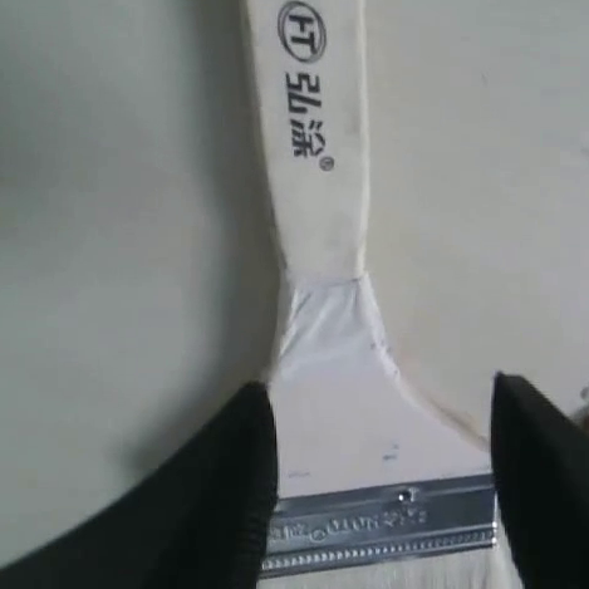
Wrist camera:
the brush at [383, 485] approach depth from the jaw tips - 4 cm
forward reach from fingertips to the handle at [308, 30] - 4 cm
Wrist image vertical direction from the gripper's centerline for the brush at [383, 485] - Down
